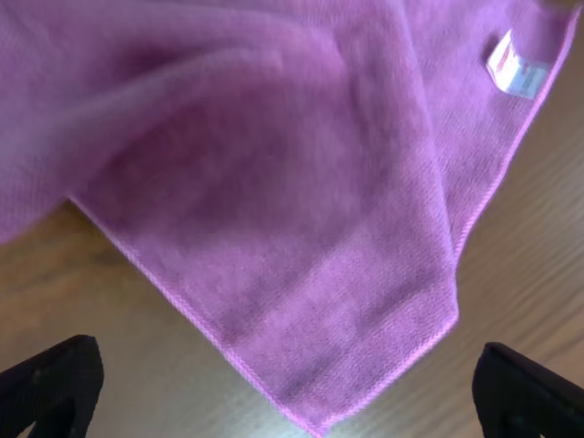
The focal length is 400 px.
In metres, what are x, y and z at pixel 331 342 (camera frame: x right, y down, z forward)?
(0.019, 0.060, 0.192)

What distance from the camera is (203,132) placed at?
0.190 metres

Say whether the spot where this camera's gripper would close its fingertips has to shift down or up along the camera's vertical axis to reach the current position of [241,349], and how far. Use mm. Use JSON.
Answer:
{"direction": "down", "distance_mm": 28}

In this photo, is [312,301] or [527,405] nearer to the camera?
[527,405]

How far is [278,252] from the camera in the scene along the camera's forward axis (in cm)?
19.2

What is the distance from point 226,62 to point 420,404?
0.196 metres

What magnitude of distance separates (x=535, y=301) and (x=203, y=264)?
0.181 metres

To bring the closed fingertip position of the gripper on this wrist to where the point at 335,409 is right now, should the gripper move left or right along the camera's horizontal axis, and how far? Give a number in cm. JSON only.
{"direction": "right", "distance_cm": 2.3}

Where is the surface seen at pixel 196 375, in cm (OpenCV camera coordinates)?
(-4.5, 7.3, 18.3)

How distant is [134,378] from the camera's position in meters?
0.177

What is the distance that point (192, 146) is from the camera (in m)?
0.189

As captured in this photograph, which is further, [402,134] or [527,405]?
[402,134]

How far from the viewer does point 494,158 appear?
8.62 inches

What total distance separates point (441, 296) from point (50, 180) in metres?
0.191

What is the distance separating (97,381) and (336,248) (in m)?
0.126

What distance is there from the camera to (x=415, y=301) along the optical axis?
0.197 m

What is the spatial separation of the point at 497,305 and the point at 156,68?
0.702 feet

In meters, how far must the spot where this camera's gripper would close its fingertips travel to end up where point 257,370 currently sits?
0.099

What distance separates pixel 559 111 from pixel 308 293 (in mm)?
184

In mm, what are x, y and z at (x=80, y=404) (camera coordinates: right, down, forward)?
(-47, 41, 87)

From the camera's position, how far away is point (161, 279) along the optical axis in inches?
7.13

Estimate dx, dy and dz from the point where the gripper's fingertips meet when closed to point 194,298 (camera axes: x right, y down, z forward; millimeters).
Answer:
(-43, 3, 88)

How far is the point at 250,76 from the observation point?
0.630ft

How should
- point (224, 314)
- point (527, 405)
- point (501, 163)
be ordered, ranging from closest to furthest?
point (527, 405) → point (224, 314) → point (501, 163)

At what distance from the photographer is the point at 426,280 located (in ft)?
0.653

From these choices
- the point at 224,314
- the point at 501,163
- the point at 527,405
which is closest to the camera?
the point at 527,405
